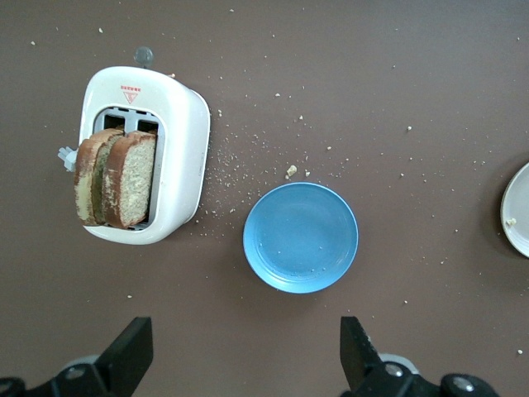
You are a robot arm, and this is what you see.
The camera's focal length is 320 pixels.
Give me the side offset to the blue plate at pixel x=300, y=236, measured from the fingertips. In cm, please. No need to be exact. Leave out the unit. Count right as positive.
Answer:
+7
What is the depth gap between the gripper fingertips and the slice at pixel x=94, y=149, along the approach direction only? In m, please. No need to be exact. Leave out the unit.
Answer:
0.17
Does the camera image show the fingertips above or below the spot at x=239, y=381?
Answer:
above
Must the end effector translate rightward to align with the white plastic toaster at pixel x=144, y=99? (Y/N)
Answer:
N
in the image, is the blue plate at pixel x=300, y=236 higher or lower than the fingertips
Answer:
higher
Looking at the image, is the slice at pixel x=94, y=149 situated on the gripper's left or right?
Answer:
left
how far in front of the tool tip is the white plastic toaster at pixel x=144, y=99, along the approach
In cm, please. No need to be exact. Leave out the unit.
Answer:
23
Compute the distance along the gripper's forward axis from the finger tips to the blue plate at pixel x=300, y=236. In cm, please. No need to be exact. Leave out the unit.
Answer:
40
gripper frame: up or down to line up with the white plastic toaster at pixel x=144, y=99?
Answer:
up
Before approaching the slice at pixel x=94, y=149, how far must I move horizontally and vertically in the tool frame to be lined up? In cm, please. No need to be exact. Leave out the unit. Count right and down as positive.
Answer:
-17, -10
